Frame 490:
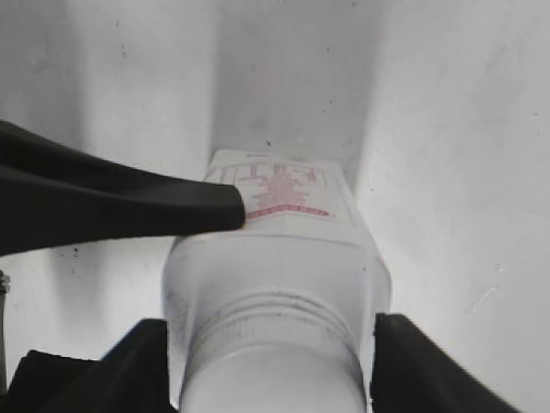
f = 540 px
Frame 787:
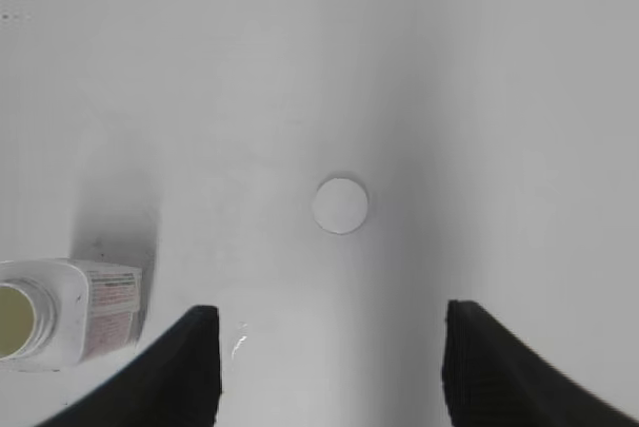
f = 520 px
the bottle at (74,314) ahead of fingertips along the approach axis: 12.9 cm
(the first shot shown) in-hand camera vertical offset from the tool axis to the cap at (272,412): 0.1 cm down
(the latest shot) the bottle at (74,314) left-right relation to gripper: Left
